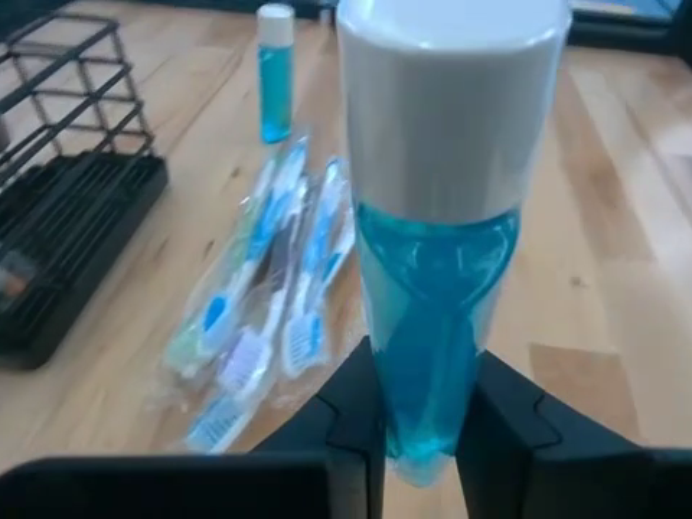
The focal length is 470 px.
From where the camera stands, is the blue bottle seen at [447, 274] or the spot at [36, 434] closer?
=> In the comparison between the blue bottle seen at [447, 274] and the spot at [36, 434], the closer to the camera is the blue bottle seen at [447, 274].
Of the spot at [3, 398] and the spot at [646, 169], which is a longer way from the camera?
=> Of the spot at [3, 398] and the spot at [646, 169], the one with the larger depth is the spot at [646, 169].
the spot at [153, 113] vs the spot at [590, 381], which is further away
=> Comparing how far the spot at [153, 113] and the spot at [590, 381] are from the camera, the farther is the spot at [153, 113].
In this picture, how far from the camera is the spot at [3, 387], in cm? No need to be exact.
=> The distance from the camera to the spot at [3, 387] comes out to 21 centimetres.
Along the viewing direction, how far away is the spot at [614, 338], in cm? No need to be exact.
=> Measured from the camera, the spot at [614, 338] is 23 centimetres away.
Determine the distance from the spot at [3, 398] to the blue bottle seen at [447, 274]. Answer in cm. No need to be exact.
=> The real-world distance between the spot at [3, 398] and the blue bottle seen at [447, 274] is approximately 23 centimetres.
